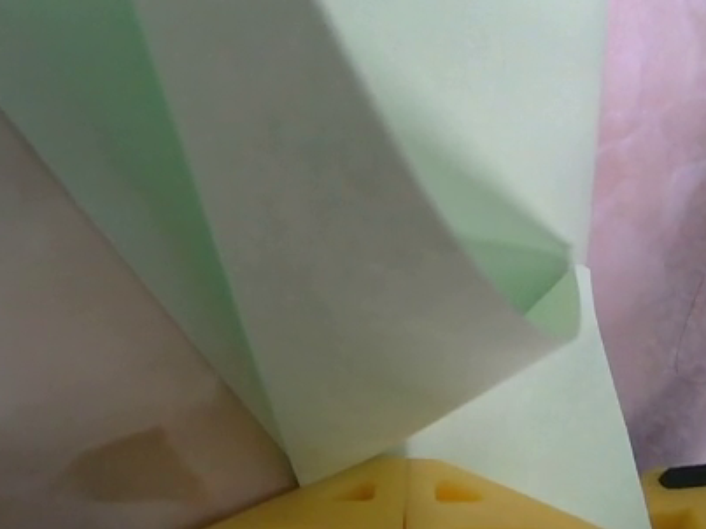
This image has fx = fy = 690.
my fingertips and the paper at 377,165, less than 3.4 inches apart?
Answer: yes
